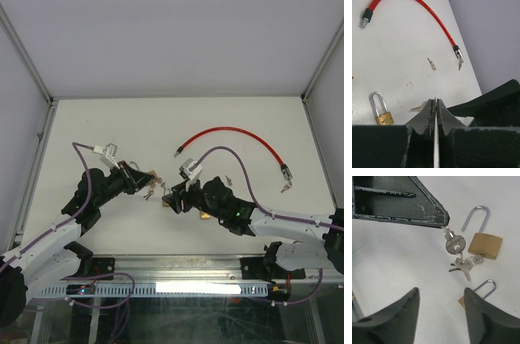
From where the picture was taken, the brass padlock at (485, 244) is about 302 millimetres away.
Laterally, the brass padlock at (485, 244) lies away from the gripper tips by 83 millimetres right.
